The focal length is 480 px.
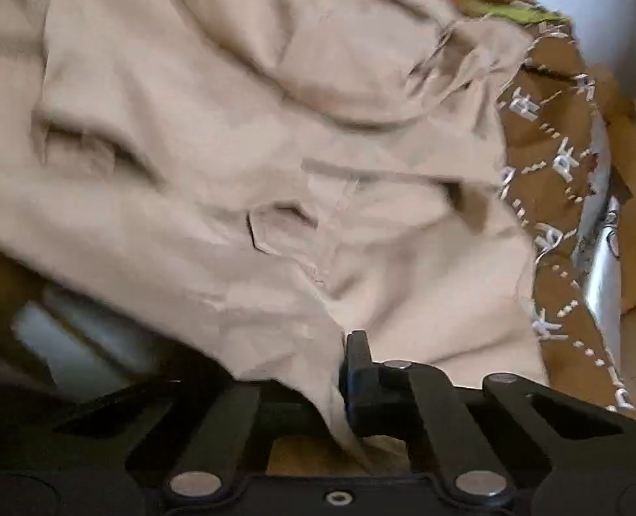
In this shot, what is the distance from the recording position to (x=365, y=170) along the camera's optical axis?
0.862 ft

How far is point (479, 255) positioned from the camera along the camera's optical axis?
23.8 cm

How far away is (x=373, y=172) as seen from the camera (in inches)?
10.51

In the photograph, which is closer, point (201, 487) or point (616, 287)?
point (201, 487)

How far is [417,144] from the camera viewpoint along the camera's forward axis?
294mm

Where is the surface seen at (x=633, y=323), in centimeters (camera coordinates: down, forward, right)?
(6.6, 38.5, 29.1)

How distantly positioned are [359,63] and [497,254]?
14.0 cm

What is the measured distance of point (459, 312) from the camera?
0.21 metres

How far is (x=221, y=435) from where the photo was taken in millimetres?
69

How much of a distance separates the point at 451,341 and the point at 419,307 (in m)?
0.02

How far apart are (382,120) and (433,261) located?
10.2 cm

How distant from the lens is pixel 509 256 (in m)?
0.24

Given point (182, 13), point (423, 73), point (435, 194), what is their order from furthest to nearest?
point (423, 73), point (435, 194), point (182, 13)

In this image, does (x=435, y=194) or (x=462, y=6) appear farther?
(x=462, y=6)

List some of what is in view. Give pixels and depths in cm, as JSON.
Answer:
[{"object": "brown patterned cloth", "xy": [556, 168], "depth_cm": 38.0}]

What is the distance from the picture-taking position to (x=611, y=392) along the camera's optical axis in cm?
23.2

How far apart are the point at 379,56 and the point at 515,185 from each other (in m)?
0.16

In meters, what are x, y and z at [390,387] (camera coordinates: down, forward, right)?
(0.028, 0.102, 0.015)
